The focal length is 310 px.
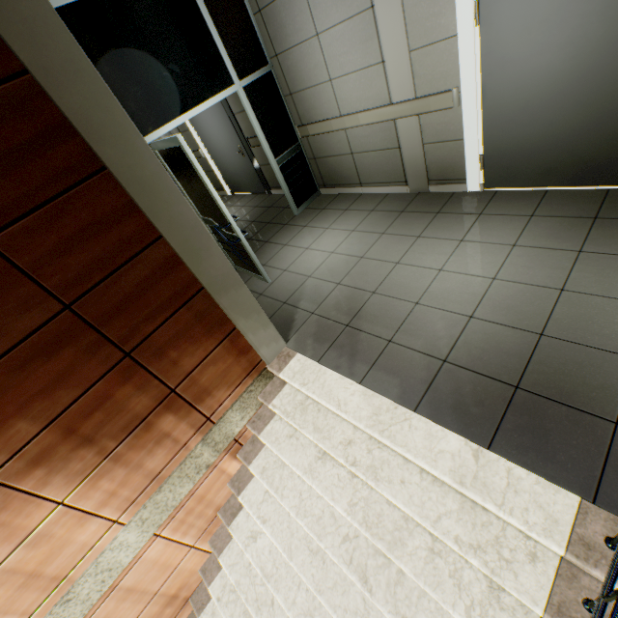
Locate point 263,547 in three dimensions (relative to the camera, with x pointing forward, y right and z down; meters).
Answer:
(2.83, -0.42, 2.18)

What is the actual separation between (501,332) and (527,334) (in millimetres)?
168

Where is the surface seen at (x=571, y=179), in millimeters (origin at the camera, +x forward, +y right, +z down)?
(3186, 2703, -1339)

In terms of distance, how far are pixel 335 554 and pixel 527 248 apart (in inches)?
122

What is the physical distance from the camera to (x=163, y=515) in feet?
8.98

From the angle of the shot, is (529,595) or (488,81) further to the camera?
(488,81)

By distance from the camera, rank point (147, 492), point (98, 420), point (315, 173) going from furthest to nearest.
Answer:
point (315, 173), point (147, 492), point (98, 420)

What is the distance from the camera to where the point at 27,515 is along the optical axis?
2.04 metres

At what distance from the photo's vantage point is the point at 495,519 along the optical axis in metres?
1.82

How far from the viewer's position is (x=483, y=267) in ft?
9.76

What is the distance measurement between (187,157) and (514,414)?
363cm

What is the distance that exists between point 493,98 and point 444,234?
1.37 meters

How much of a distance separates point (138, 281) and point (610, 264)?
3636 millimetres

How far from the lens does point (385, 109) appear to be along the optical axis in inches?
152

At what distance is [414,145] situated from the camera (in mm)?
3969

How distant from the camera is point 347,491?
2.39 meters

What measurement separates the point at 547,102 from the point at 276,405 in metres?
3.83

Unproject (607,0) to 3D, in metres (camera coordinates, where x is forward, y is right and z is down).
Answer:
(2.28, 2.21, -2.28)

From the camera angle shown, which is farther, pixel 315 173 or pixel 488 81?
pixel 315 173

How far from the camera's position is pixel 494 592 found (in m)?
1.74

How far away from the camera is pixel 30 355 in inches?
72.7

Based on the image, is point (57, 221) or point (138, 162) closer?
point (57, 221)

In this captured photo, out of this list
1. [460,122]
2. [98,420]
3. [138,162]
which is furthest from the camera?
[460,122]
